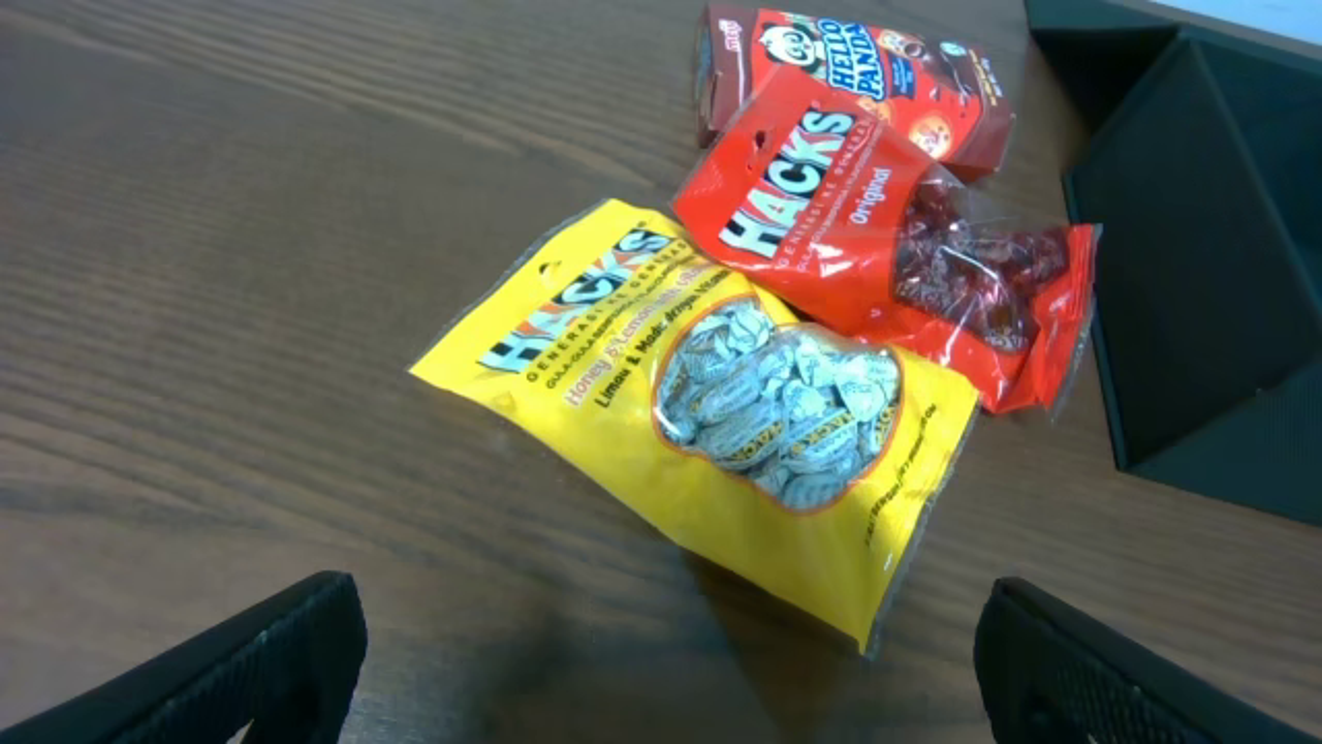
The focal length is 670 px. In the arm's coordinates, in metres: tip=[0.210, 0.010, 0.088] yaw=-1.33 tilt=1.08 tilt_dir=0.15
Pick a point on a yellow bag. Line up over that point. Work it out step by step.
Yellow bag: at (769, 435)
Going straight down, the gripper lands at: (598, 717)
Error right in the picture ≈ 0.040 m
Error up in the picture ≈ 0.067 m
Picture right, in the arm's axes = (cos(yaw), sin(yaw)) = (cos(-1.33), sin(-1.33)) = (0.238, -0.971)
Picture up, in the arm's axes = (-sin(yaw), cos(yaw)) = (0.971, 0.238)
Move = error right · picture right + error up · picture up = 0.040 · (0.238, -0.971) + 0.067 · (0.971, 0.238) = (0.075, -0.023) m
Target = tip + move = (0.210, 0.010) + (0.075, -0.023) = (0.285, -0.013) m
Distance to move = √(0.075² + (-0.023)²) = 0.078 m
Lined up before the move (within 0.02 m)? 0.078 ≥ 0.02, so no
